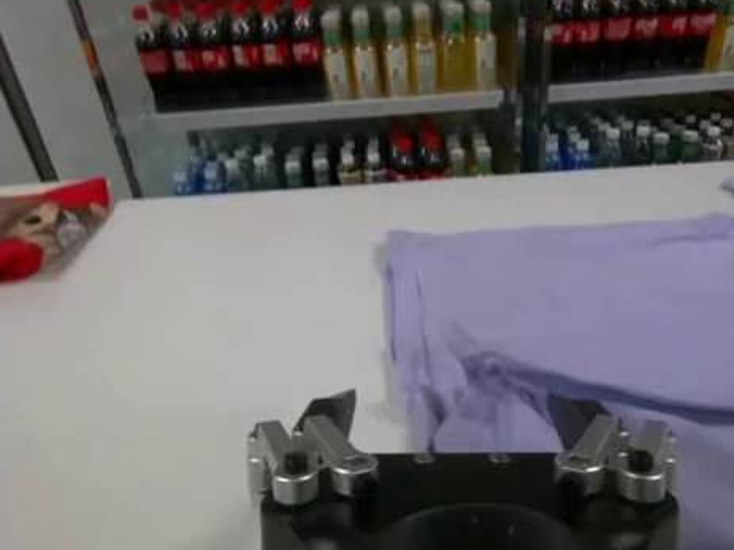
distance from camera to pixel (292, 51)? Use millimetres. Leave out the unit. 1262
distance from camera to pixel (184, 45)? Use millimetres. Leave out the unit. 1258
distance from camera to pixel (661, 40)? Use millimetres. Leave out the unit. 1224
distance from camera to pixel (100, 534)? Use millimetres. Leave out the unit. 252
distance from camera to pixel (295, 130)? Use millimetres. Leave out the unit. 1578
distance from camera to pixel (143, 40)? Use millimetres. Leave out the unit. 1258
